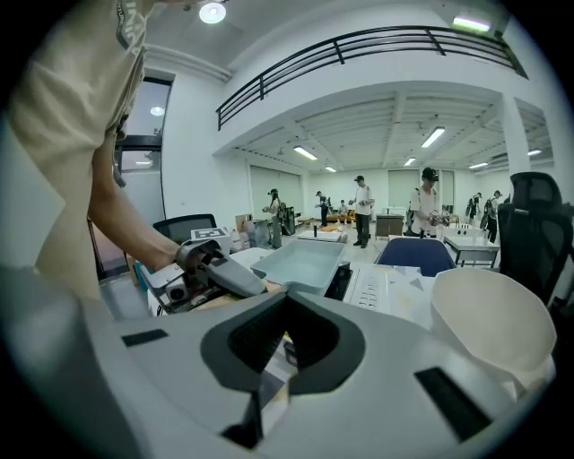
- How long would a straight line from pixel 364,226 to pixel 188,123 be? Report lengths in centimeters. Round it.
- That's roughly 486 centimeters.
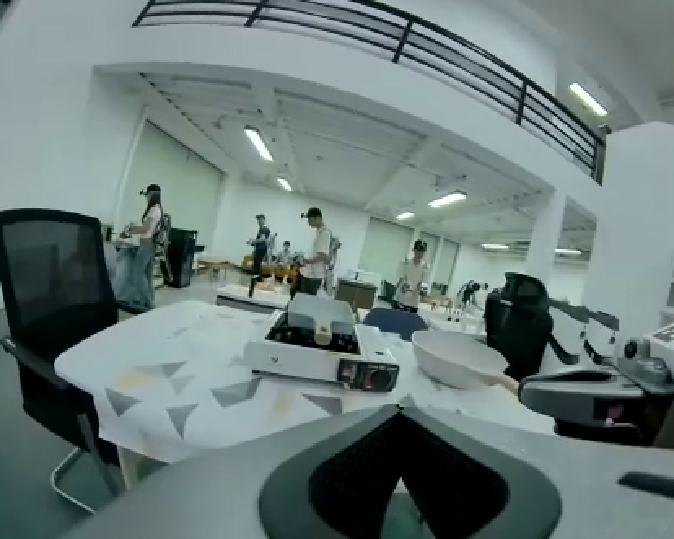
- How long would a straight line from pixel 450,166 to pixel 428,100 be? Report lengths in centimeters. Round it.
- That's roughly 153 centimeters.
